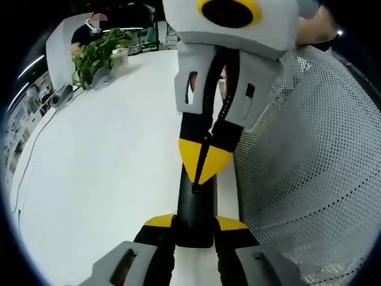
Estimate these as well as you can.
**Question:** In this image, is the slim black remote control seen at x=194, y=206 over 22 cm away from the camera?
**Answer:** Nope

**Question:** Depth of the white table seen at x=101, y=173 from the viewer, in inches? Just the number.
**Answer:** 5.8

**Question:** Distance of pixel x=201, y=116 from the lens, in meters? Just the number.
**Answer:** 0.095

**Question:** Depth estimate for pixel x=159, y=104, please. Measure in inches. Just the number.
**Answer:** 10.1

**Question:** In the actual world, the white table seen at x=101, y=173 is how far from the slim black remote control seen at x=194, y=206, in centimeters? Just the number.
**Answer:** 14.5

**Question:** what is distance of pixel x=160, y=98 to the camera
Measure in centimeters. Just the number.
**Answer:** 27.2

